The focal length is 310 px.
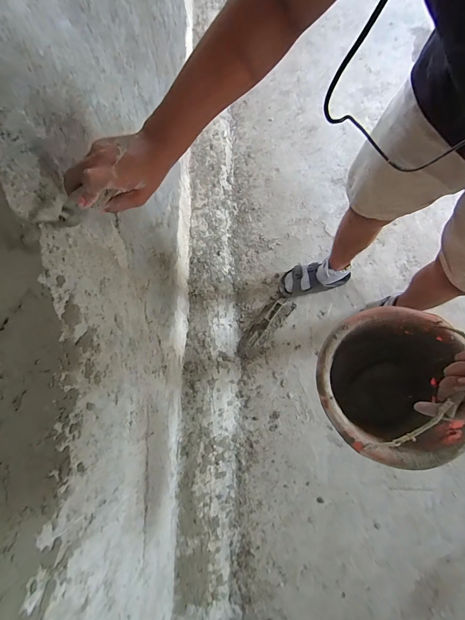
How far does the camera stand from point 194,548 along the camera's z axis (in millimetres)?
989

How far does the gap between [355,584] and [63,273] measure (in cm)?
121.7

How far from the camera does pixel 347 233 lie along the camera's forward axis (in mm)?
974

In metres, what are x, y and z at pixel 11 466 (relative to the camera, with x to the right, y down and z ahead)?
(-0.242, 0.171, 0.344)

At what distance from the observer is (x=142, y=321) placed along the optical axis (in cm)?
74.2

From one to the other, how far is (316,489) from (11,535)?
964 millimetres

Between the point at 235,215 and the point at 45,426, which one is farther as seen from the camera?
the point at 235,215

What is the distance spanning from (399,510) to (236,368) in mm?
702

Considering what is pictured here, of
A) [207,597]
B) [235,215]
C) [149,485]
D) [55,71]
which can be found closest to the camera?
[55,71]

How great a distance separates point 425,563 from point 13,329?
1.295 metres

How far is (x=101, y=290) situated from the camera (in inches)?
21.85

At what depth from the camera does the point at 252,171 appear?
1366 mm

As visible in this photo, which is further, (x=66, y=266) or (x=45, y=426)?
(x=66, y=266)

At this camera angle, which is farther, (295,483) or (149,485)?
(295,483)

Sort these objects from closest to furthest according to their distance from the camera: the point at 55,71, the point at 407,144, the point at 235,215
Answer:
the point at 55,71 → the point at 407,144 → the point at 235,215

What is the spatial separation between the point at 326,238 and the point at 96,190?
1.061 m

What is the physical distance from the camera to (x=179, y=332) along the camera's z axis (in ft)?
3.631

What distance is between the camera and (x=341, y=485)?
105.3 cm

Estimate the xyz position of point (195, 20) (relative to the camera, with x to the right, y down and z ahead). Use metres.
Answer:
(-0.171, -1.350, 1.454)

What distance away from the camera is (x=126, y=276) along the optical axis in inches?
25.84

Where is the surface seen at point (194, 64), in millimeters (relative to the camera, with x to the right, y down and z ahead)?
(-47, -309, 393)

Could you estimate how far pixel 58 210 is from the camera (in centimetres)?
43.6

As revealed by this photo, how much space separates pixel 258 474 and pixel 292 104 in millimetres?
1539
